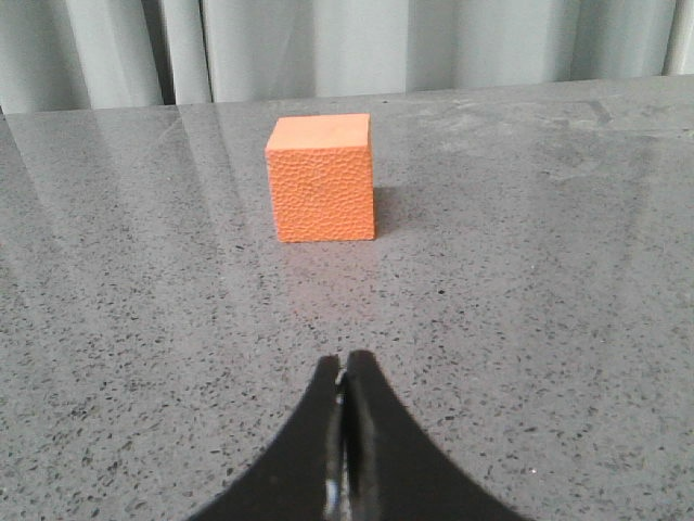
### teleop here, will the orange cube at 321,177 fit between the pads at 42 millimeters open?
Options: No | Yes
No

